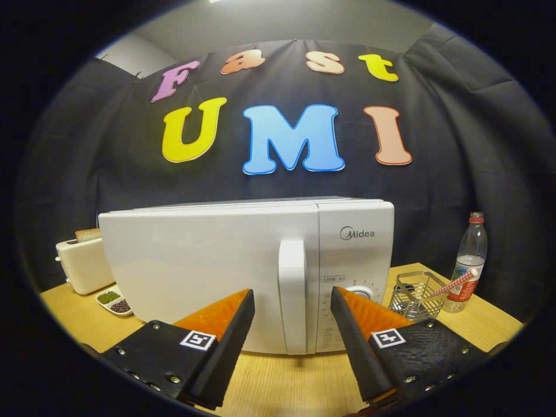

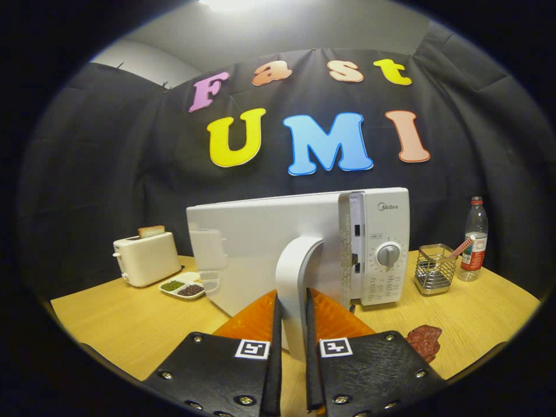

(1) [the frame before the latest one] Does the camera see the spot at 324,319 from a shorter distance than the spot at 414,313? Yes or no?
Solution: yes
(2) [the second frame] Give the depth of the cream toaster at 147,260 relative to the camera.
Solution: 468 millimeters
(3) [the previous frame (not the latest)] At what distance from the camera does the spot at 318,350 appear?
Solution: 166 millimeters
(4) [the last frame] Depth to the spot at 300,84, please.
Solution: 746 millimeters
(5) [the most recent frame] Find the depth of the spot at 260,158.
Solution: 788 millimeters
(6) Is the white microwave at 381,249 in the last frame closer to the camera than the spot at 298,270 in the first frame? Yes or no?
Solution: no
